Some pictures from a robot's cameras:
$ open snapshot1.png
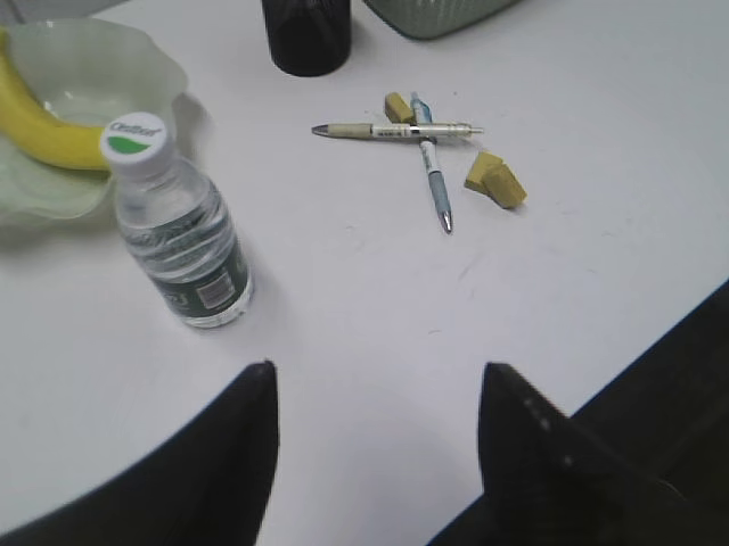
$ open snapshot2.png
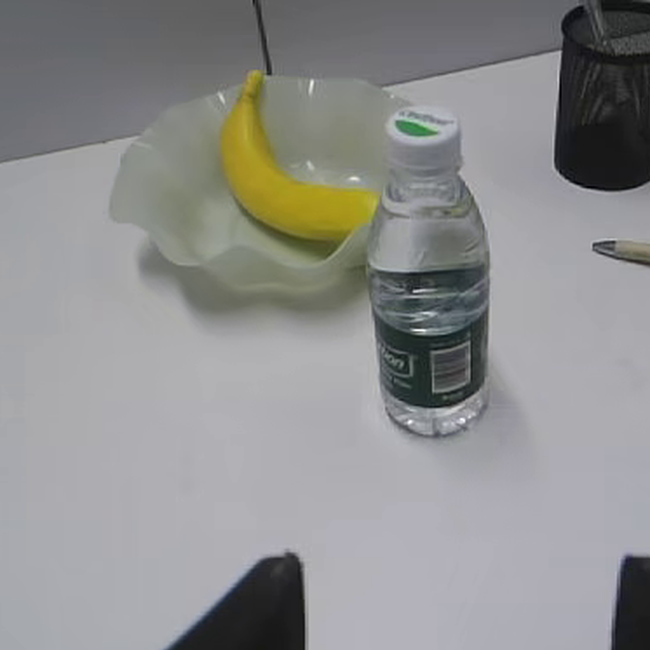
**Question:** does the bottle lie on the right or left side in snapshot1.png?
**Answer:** Left

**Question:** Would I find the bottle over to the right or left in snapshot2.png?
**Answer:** Right

